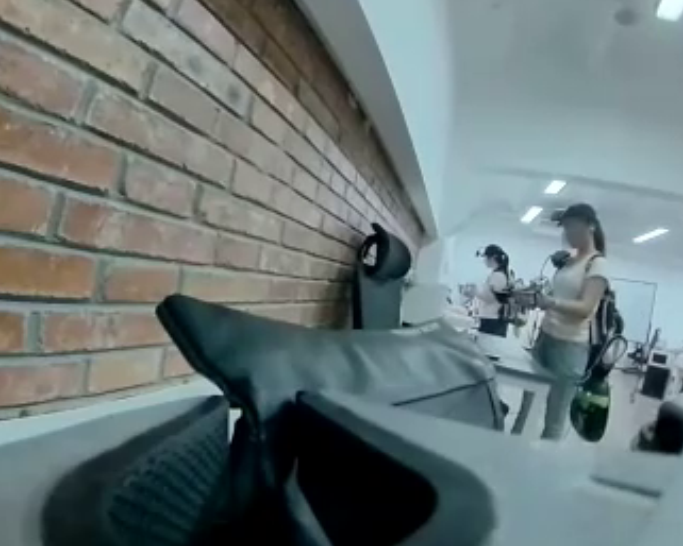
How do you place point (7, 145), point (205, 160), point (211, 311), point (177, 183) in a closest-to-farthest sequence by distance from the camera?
point (211, 311), point (7, 145), point (177, 183), point (205, 160)

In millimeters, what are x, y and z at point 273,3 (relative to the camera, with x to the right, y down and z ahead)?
(-94, -462, 434)

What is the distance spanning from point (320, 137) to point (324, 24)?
0.243m

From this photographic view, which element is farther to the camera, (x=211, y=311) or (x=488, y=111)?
(x=488, y=111)

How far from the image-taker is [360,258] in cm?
111.8

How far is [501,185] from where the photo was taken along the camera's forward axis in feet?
10.171

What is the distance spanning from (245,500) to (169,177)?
0.359 meters

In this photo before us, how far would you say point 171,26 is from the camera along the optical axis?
0.279 meters

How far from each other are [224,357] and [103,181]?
27.9 cm

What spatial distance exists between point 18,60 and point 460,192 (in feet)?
11.244

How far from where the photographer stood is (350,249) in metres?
1.037

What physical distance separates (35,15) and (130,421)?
0.338 meters

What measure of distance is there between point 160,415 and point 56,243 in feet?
0.882

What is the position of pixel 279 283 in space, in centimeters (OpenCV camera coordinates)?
(-12.5, 2.3, 65.5)

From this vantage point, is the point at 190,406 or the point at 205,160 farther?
the point at 205,160

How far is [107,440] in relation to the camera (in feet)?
0.199

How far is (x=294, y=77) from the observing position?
54.7 cm

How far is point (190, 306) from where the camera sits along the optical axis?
11.3 centimetres

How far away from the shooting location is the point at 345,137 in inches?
32.58

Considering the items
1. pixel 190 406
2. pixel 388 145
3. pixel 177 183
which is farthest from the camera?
pixel 388 145

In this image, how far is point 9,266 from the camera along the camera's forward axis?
7.40 inches

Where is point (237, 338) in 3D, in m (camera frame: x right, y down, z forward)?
(-0.038, 0.025, 0.114)

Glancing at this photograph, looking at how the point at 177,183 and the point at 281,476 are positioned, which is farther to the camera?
the point at 177,183
